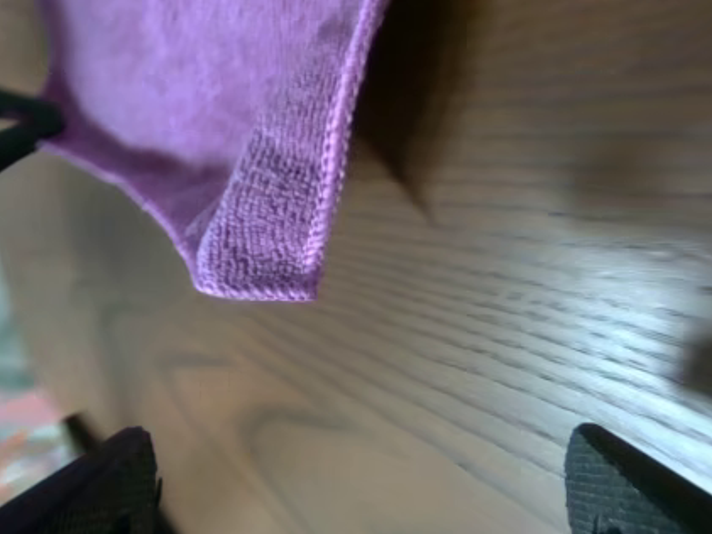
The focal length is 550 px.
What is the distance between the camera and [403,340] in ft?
0.500

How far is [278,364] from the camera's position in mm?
214

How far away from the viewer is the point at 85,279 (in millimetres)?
425

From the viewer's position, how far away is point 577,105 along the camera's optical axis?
0.098 meters

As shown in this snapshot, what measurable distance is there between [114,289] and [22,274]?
1.266 ft

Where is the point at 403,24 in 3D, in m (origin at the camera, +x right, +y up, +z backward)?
(0.011, 0.054, -0.123)

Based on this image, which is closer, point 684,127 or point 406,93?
point 684,127

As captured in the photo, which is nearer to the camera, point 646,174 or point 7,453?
point 646,174

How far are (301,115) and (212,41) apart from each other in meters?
0.087

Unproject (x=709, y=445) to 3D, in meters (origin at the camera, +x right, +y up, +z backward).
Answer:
(0.063, -0.032, -0.097)

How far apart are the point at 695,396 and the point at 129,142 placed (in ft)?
0.831

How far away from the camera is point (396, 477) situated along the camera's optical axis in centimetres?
17.4

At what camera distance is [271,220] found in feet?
0.401

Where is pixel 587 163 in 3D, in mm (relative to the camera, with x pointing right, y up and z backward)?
(42, 19, -100)

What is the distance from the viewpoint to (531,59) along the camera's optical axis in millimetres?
102

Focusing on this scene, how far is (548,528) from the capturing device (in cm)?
13.0

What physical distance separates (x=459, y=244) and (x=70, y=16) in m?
0.262

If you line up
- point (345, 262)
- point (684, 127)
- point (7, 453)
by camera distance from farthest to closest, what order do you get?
point (7, 453)
point (345, 262)
point (684, 127)

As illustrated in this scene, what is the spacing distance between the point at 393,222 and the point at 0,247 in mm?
803

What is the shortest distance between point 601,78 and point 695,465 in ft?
0.235

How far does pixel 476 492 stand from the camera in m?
0.147

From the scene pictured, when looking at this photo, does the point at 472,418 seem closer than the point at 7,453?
Yes

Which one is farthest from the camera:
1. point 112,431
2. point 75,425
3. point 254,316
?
point 75,425
